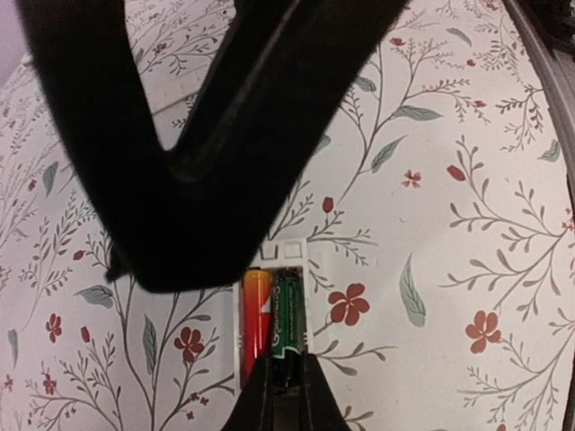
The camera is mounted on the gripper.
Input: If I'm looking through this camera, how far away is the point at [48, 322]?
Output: 141 millimetres
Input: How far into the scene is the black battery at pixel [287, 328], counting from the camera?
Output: 96 millimetres
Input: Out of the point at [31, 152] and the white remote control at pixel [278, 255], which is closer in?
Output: the white remote control at pixel [278, 255]
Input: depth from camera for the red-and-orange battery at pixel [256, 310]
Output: 106 millimetres
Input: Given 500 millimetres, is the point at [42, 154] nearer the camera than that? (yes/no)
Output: yes
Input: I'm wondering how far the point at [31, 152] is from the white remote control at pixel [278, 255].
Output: 264 millimetres
